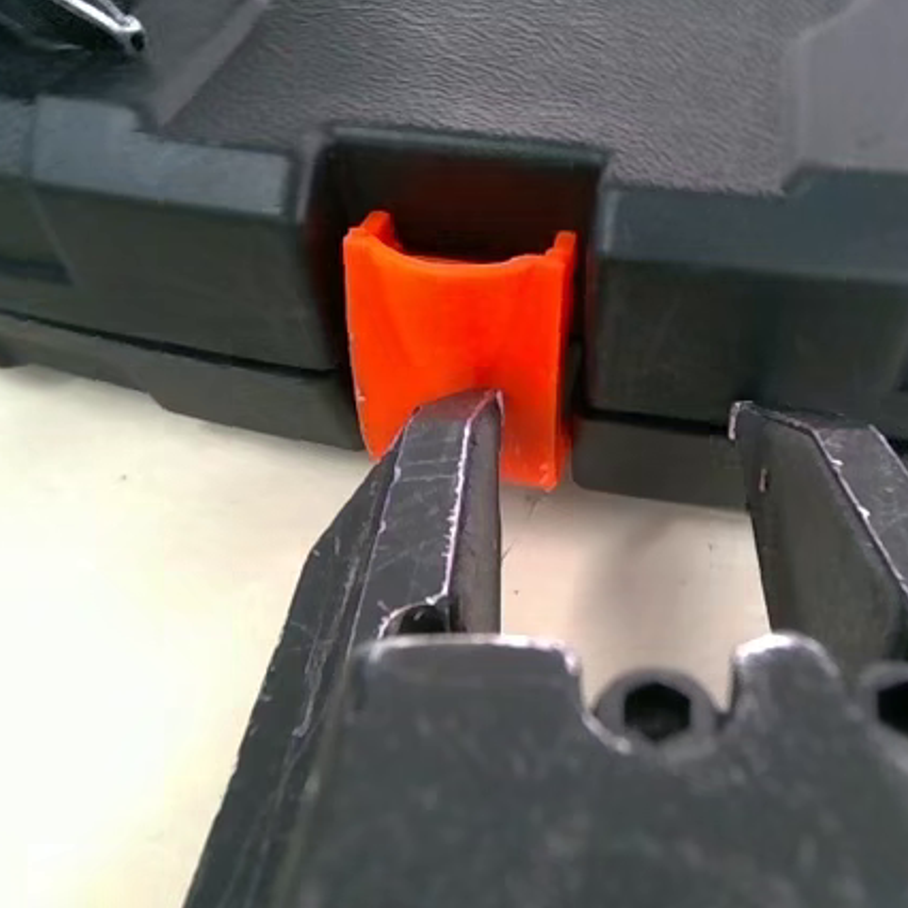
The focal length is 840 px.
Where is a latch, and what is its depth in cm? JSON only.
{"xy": [450, 325], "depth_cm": 10.1}
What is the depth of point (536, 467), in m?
0.12
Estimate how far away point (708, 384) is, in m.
0.11
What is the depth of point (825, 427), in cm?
9.1
